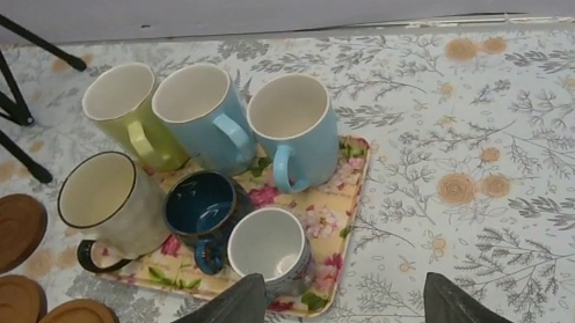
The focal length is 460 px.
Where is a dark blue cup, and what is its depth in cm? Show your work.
Position in the image: (206, 203)
Edge pixels: (187, 245), (223, 175)
Size in the image = sqrt((223 - 187)^2 + (245 - 175)^2) = 79 px
Real size ≈ 7.9 cm
Distance = focal length * real size / size in the image = 460 * 7.9 / 79 = 46.0 cm
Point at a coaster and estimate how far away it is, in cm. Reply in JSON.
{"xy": [12, 303], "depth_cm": 51.3}
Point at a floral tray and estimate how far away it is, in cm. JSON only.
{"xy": [326, 208], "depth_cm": 49.6}
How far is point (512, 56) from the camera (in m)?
0.548
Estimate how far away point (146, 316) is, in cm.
48.3
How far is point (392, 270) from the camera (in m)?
0.455
